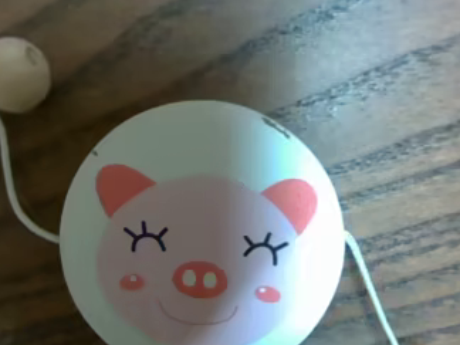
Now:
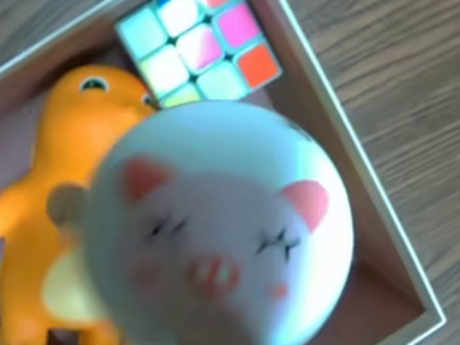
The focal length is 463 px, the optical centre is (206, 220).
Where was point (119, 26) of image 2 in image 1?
out of view
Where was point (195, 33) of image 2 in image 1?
out of view
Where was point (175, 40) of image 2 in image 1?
out of view
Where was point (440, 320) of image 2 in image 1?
out of view
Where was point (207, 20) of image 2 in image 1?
out of view
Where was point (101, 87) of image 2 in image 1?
out of view
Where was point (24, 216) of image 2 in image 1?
out of view
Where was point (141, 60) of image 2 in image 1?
out of view
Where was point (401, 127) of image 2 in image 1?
out of view
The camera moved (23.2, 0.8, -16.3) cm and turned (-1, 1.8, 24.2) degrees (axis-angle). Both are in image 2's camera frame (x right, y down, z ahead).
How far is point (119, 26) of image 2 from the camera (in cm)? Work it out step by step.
In image 1: out of view, so can't triangulate
Depth by eye ≈ 20.0 cm
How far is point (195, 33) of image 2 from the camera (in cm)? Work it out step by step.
In image 1: out of view, so can't triangulate
Depth by eye ≈ 20.5 cm
